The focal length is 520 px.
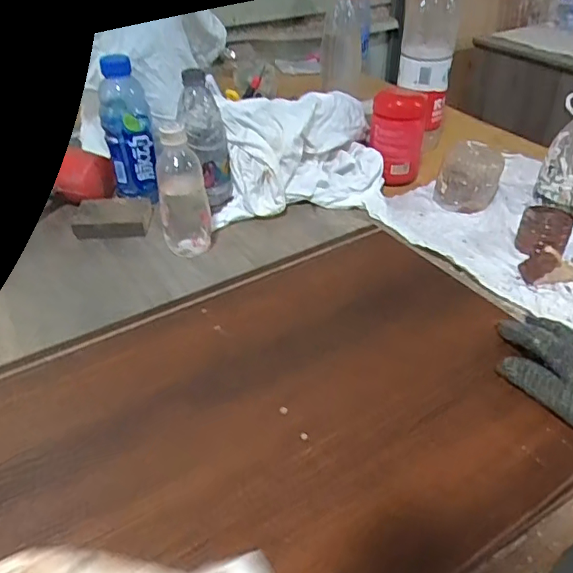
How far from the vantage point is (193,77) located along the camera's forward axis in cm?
74.8

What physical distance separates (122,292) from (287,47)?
1.39m

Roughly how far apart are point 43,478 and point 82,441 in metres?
0.04

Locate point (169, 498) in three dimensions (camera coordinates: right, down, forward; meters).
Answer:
(-0.090, 0.162, 0.401)

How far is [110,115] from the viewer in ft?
2.48

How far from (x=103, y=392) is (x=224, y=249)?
0.30 m

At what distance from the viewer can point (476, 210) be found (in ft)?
2.61

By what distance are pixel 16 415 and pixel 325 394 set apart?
0.27 metres

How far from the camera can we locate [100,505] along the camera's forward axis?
0.40 m

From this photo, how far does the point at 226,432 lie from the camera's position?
446 mm

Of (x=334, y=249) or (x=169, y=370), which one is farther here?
(x=334, y=249)

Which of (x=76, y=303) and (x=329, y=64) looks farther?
(x=329, y=64)

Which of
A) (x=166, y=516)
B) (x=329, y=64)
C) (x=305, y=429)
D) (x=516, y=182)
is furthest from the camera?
(x=329, y=64)

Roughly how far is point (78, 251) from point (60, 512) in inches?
15.77

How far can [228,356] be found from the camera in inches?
20.49

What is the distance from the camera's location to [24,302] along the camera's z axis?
0.63 meters

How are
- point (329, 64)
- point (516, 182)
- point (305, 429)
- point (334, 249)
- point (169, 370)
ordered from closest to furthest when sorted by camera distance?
point (305, 429) < point (169, 370) < point (334, 249) < point (516, 182) < point (329, 64)

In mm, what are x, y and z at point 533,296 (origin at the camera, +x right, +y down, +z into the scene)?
(293, 12, 622)

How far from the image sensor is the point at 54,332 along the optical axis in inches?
23.44

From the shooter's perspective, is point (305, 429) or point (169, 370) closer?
point (305, 429)

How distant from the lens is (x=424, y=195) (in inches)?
33.33

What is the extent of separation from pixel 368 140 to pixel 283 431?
649 millimetres

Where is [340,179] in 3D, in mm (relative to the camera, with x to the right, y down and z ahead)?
(87, -170, 835)
